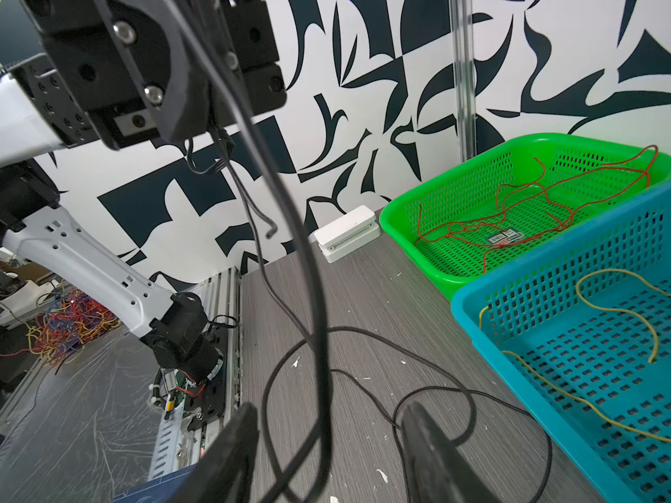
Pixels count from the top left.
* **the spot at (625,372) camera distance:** 30 cm.
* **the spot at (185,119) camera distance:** 12 cm.
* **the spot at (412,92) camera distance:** 70 cm.
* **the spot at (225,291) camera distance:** 70 cm.
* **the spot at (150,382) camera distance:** 55 cm.
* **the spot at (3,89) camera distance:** 23 cm.
